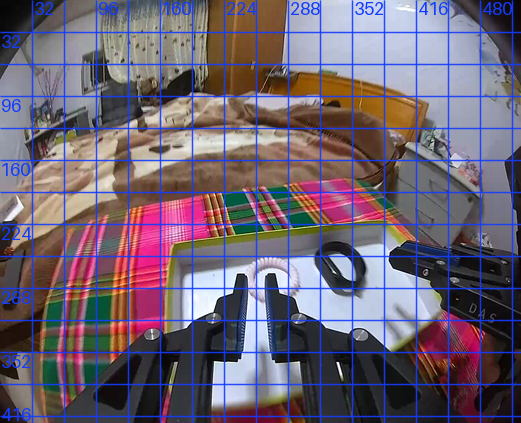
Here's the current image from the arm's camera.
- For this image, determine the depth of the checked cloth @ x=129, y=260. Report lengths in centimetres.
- About 20.2 centimetres.
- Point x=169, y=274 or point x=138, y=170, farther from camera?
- Point x=138, y=170.
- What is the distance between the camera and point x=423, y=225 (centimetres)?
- About 65.0 centimetres.
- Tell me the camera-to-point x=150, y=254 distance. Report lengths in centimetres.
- About 21.3 centimetres.
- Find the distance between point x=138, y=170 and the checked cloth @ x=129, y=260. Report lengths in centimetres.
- About 41.5 centimetres.
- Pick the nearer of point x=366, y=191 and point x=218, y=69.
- Point x=366, y=191.
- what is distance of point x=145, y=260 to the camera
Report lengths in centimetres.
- About 20.5 centimetres.
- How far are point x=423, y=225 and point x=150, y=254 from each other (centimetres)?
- About 95.3 centimetres.
